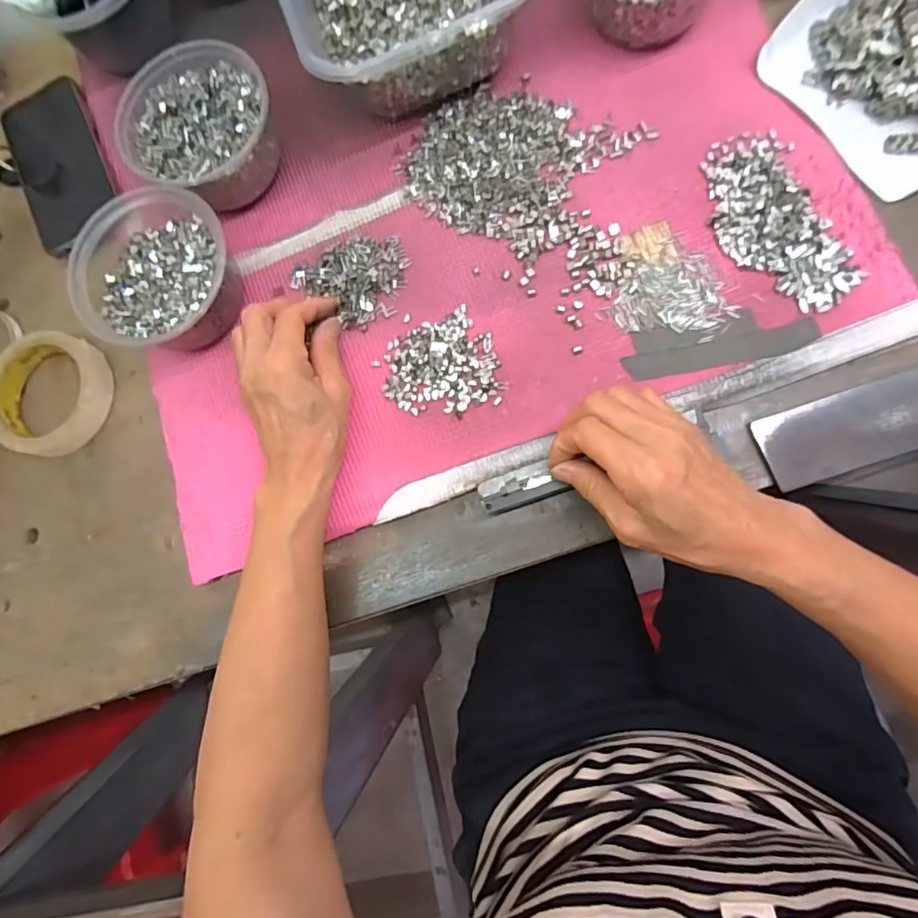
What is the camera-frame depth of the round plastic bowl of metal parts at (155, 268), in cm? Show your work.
Edge pixels: (67, 277), (242, 278)
Real span across the view ≈ 13.2 cm
Apparent span = √((242 - 67)² + (278 - 277)²) = 175 px
Focal length ≈ 540 px
Distance = focal length · real span / apparent span = 540 · 13.2 / 175 = 40.7 cm
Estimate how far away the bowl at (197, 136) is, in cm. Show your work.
Edge pixels: (214, 39), (215, 211)
Real span across the view ≈ 13.3 cm
Apparent span = √((215 - 214)² + (211 - 39)²) = 172 px
Distance = focal length · real span / apparent span = 540 · 13.3 / 172 = 41.8 cm
